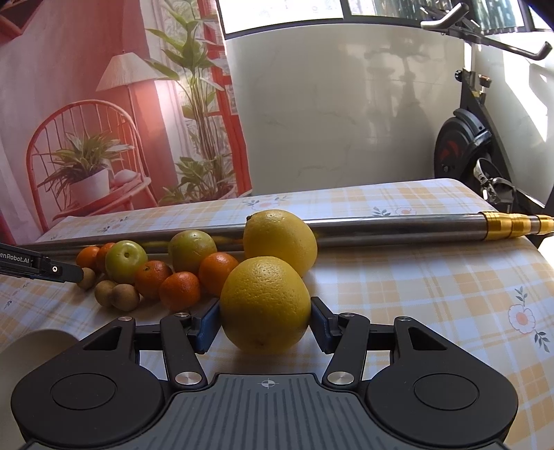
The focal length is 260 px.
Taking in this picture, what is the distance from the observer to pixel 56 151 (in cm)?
55.1

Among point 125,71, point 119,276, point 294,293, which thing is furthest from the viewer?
point 125,71

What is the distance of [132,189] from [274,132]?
2.491 ft

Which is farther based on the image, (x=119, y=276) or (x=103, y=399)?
(x=119, y=276)

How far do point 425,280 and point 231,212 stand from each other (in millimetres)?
266

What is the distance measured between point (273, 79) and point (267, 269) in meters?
1.251

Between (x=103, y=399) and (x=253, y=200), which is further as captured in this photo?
(x=253, y=200)

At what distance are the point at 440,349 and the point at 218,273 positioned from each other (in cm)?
16.7

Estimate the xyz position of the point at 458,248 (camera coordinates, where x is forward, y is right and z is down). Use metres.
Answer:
(0.201, 0.188, 0.006)

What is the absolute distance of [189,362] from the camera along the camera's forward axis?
65 millimetres

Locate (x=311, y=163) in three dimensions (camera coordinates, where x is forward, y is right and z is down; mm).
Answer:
(1285, 236, -410)

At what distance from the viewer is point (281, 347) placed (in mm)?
116

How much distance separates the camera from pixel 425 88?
3.114 ft

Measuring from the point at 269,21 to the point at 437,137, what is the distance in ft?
3.450

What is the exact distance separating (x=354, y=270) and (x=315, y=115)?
1.153 metres

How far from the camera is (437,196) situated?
0.304m

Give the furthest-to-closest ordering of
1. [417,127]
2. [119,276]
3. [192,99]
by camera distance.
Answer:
[417,127] → [192,99] → [119,276]

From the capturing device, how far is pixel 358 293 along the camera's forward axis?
0.619ft

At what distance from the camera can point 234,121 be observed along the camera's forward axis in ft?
3.488

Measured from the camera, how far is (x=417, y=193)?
0.322 meters

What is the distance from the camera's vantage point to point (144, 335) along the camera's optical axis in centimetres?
8.4

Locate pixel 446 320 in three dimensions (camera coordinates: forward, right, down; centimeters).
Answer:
(14.5, 12.8, 5.6)

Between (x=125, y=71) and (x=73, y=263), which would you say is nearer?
(x=73, y=263)
